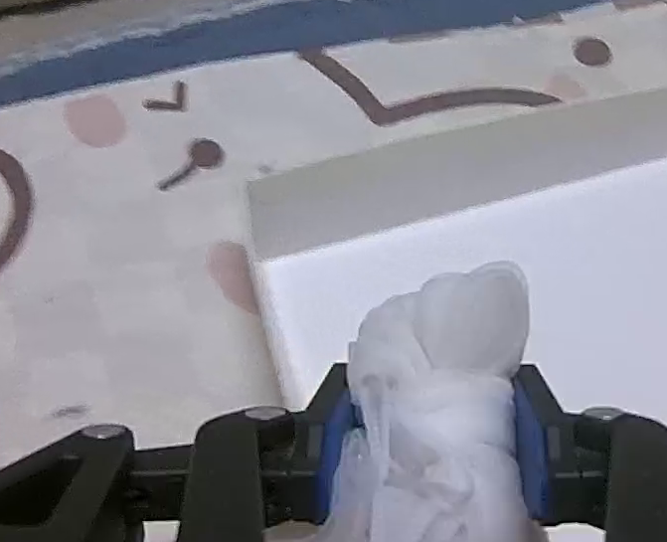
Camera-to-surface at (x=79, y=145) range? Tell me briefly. Estimated at 15.0 in.
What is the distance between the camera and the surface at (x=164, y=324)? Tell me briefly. I'd estimate 12.9 in.
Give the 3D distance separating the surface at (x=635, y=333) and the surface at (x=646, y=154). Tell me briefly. Approximately 4.5 in.
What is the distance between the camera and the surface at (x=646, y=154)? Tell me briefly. Its depth is about 14.6 in.
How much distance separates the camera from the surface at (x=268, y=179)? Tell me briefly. About 12.5 in from the camera.
